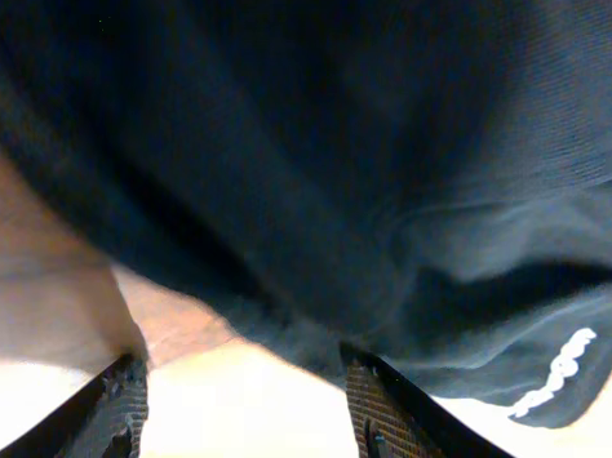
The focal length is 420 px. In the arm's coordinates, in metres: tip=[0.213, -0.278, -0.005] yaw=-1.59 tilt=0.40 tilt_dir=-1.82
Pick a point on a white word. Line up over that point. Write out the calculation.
White word: at (563, 365)
Where the gripper would land: (229, 347)
Offset right in the picture ≈ 0.126 m
Offset up in the picture ≈ -0.045 m
Picture right, in the arm's axes = (cos(yaw), sin(yaw)) = (cos(-1.59), sin(-1.59)) = (-0.019, -1.000)
Picture up, in the arm's axes = (-sin(yaw), cos(yaw)) = (1.000, -0.019)
Move = offset right * picture right + offset up * picture up = 0.126 * (-0.019, -1.000) + (-0.045) * (1.000, -0.019) = (-0.047, -0.125) m
New position = tip + move = (0.213, -0.278) + (-0.047, -0.125) = (0.166, -0.403) m
Distance to move = sqrt((-0.047)^2 + (-0.125)^2) = 0.134 m
Already lined up (within 0.02 m)? 0.134 >= 0.02, so no
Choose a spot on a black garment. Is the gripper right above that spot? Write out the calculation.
Black garment: at (357, 161)
Where the gripper would land: (229, 347)
Offset right in the picture ≈ 0.029 m
Offset up in the picture ≈ 0.045 m
Picture right, in the arm's axes = (cos(yaw), sin(yaw)) = (cos(-1.59), sin(-1.59)) = (-0.019, -1.000)
Picture up, in the arm's axes = (-sin(yaw), cos(yaw)) = (1.000, -0.019)
Move = offset right * picture right + offset up * picture up = 0.029 * (-0.019, -1.000) + 0.045 * (1.000, -0.019) = (0.044, -0.030) m
New position = tip + move = (0.213, -0.278) + (0.044, -0.030) = (0.257, -0.308) m
Distance to move = sqrt(0.044^2 + (-0.030)^2) = 0.053 m
Lined up (within 0.02 m)? 0.053 >= 0.02, so no
